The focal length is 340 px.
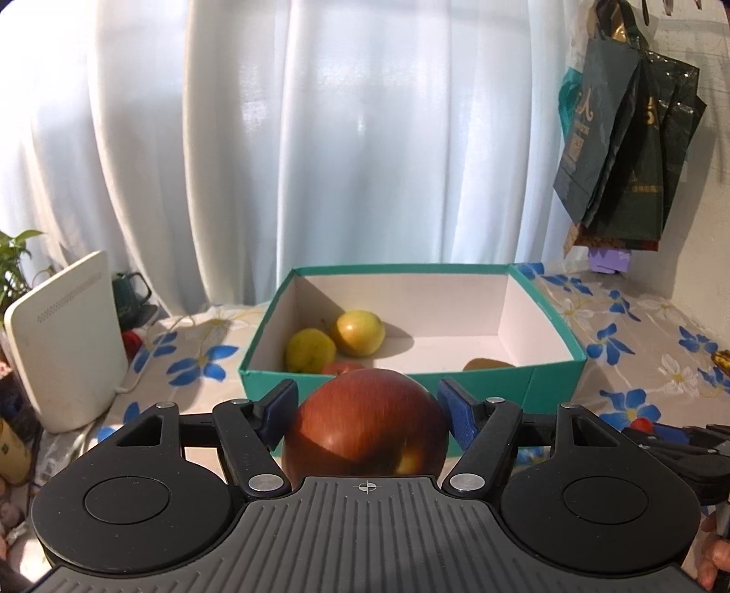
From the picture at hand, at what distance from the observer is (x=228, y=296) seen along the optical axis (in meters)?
0.560

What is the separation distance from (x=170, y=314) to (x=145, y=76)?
1.336 ft

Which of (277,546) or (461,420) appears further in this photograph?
(461,420)

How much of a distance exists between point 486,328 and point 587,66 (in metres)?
0.491

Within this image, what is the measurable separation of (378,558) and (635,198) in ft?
1.901

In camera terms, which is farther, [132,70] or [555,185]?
[555,185]

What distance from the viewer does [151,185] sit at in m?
0.445

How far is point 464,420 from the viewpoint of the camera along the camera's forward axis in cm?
10.7

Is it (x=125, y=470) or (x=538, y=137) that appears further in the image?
(x=538, y=137)

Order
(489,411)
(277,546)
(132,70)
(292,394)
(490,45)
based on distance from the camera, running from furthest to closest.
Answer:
(490,45) → (132,70) → (292,394) → (489,411) → (277,546)

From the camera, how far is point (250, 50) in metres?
0.397

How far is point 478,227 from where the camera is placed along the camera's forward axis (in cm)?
64.6

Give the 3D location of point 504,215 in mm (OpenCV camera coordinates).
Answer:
(281, -174, 637)

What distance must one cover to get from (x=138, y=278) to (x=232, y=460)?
621mm

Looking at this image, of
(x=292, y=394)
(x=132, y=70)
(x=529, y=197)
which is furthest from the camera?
(x=529, y=197)

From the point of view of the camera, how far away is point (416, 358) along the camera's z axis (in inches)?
16.71

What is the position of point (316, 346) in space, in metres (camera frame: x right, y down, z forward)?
(-0.053, 0.049, 0.369)

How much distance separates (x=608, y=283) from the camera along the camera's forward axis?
0.601 meters

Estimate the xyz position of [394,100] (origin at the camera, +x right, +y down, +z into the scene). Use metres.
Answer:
(0.049, -0.335, 0.499)

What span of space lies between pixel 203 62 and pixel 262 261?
0.351 m

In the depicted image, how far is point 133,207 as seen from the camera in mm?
426

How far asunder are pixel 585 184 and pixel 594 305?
22.2cm

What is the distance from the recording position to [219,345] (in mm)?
460
